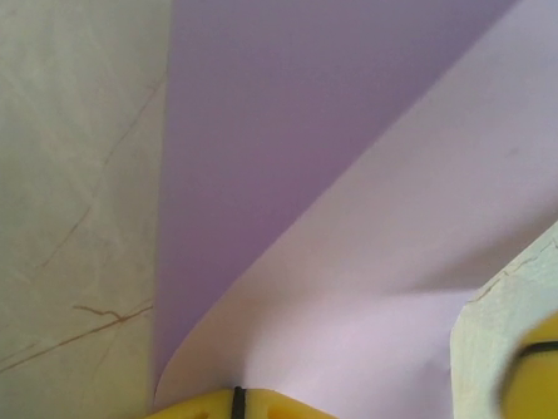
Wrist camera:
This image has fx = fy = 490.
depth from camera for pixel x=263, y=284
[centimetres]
It's about 7.5 centimetres away.
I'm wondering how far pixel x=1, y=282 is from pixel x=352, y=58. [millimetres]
Just about 54 millimetres.
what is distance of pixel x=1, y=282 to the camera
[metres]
It's roughly 0.049 metres from the lens.
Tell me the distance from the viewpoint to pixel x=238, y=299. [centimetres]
Depth: 7.2 centimetres.
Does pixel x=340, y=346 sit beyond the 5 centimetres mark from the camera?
yes
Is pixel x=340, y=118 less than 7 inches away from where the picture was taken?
yes
